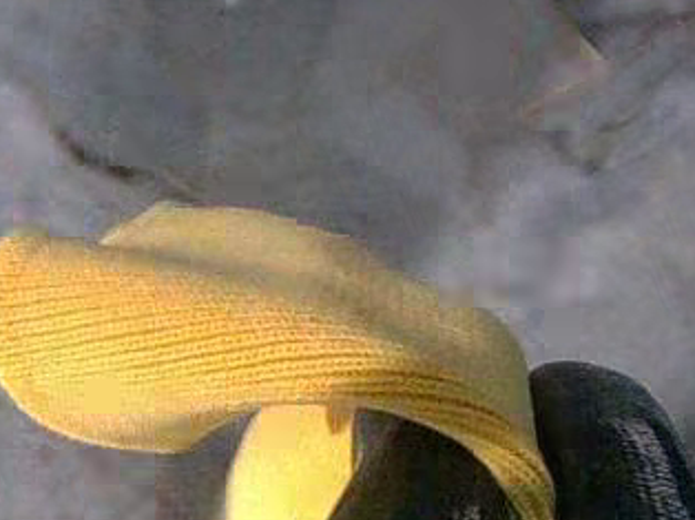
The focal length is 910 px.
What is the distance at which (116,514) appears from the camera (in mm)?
626

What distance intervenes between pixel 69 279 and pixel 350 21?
2.680 ft

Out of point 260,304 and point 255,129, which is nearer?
point 260,304

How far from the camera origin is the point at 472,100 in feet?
2.777

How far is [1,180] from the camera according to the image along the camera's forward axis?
72.9 cm

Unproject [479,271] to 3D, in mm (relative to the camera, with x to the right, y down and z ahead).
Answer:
(114, 9, 765)

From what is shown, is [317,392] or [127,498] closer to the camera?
[317,392]

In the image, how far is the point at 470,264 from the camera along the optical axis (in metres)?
0.767

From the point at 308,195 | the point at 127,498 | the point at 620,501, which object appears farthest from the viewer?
the point at 308,195

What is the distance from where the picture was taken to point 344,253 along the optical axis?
3.75 inches

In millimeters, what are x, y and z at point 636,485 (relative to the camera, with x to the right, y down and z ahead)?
(21, 17, 63)

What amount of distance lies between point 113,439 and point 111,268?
0.68 inches

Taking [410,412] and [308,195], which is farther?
[308,195]

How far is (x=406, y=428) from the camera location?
71 mm

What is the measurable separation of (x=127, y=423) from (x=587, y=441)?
0.042 m

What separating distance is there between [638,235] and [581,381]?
772 mm

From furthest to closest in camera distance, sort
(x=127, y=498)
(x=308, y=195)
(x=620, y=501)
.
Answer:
(x=308, y=195) > (x=127, y=498) > (x=620, y=501)

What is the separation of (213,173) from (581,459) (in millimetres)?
717

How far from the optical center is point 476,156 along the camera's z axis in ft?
2.690

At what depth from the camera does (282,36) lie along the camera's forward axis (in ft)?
2.785

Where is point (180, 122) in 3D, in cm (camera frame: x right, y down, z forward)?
(-13.8, -11.4, 78.6)

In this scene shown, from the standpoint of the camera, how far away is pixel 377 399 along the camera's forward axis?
0.070 metres
